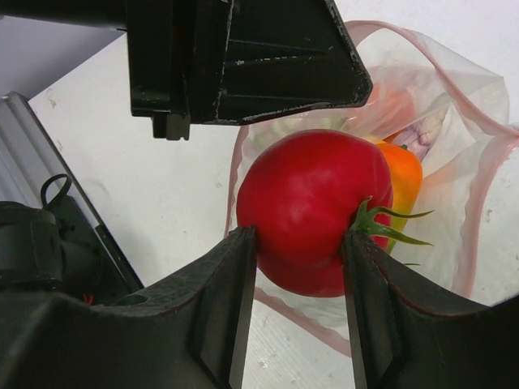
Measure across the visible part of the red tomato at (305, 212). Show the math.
Physical size ≈ 7.0 cm
Opposite edges: (270, 279), (348, 135)
Size in pixels = √((348 − 270)² + (279 − 135)²) = 164 px
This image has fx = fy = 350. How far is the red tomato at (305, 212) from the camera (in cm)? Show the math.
Depth = focal length × physical size ÷ size in pixels = 350 × 7.0 ÷ 164 = 14.9 cm
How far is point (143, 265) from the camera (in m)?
0.41
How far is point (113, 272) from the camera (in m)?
0.40
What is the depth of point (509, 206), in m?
0.39
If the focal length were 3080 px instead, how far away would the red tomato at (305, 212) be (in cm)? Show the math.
Depth = focal length × physical size ÷ size in pixels = 3080 × 7.0 ÷ 164 = 131.5 cm
